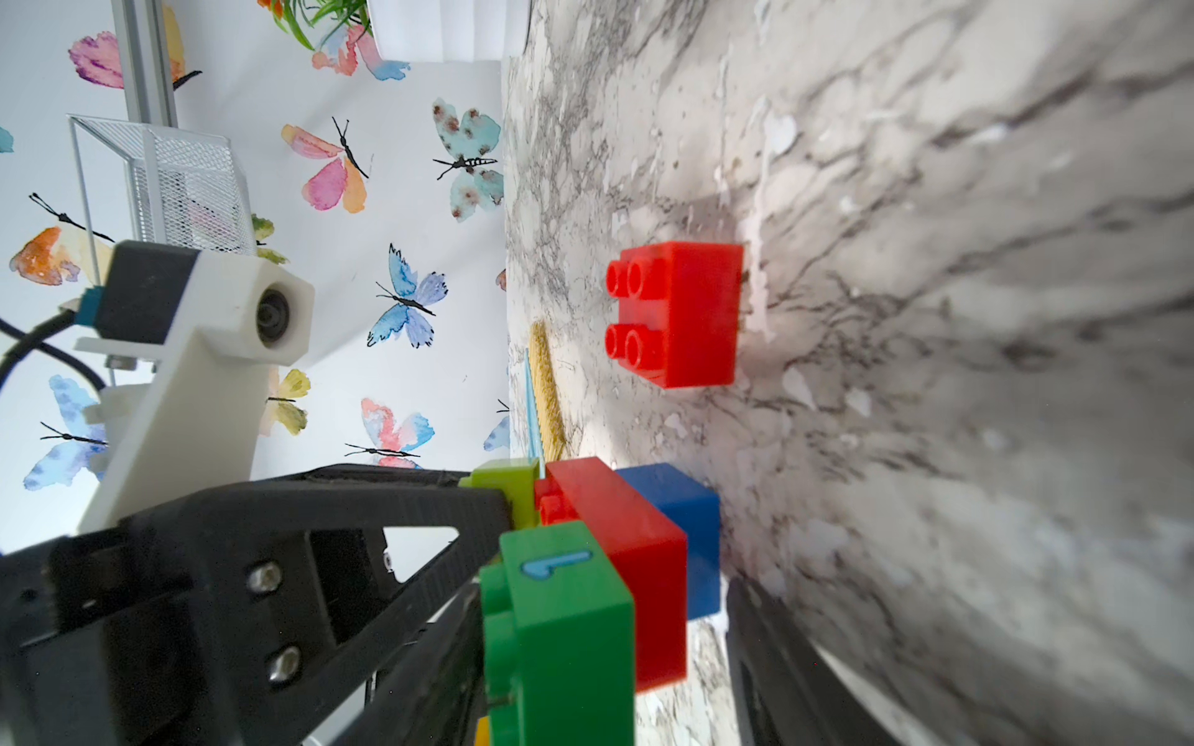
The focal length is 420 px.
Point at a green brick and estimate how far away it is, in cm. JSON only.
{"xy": [557, 604], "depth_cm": 6.8}
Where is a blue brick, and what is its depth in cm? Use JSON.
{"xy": [686, 501], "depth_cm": 10.9}
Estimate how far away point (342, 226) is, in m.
0.581
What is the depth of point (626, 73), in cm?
15.9
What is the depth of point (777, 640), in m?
0.077
